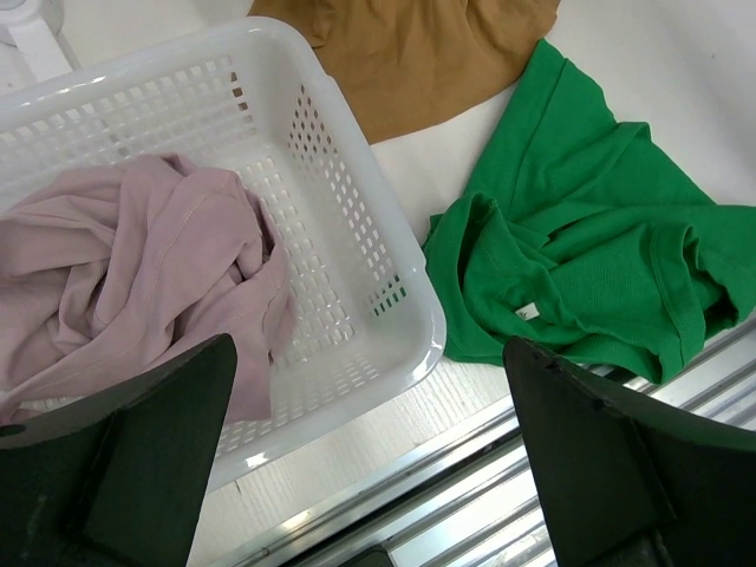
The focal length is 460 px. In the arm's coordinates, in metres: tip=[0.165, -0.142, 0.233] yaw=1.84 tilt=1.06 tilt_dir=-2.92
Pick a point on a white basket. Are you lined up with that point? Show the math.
White basket: at (354, 201)
Going straight down, the gripper lands at: (353, 364)
Offset right in the picture ≈ -0.003 m
Offset up in the picture ≈ 0.107 m
Picture right, in the arm's axes = (cos(yaw), sin(yaw)) = (cos(1.84), sin(1.84)) = (-0.266, 0.964)
Picture up, in the arm's axes = (-sin(yaw), cos(yaw)) = (-0.964, -0.266)
Move = offset right × picture right + offset up × picture up = -0.003 × (-0.266, 0.964) + 0.107 × (-0.964, -0.266) = (-0.102, -0.031) m
Goal = tip + move = (0.165, -0.142) + (-0.102, -0.031) = (0.063, -0.173) m
Length of the move = √((-0.102)² + (-0.031)²) = 0.107 m
Lined up (within 0.02 m)? 0.107 ≥ 0.02, so no
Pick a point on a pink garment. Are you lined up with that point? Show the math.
Pink garment: at (130, 272)
Going straight down, the gripper lands at: (353, 364)
Offset right in the picture ≈ -0.151 m
Offset up in the picture ≈ 0.058 m
Picture right, in the arm's axes = (cos(yaw), sin(yaw)) = (cos(1.84), sin(1.84)) = (-0.266, 0.964)
Picture up, in the arm's axes = (-sin(yaw), cos(yaw)) = (-0.964, -0.266)
Move = offset right × picture right + offset up × picture up = -0.151 × (-0.266, 0.964) + 0.058 × (-0.964, -0.266) = (-0.016, -0.161) m
Goal = tip + move = (0.165, -0.142) + (-0.016, -0.161) = (0.149, -0.303) m
Length of the move = √((-0.016)² + (-0.161)²) = 0.162 m
Lined up (within 0.02 m)? 0.162 ≥ 0.02, so no
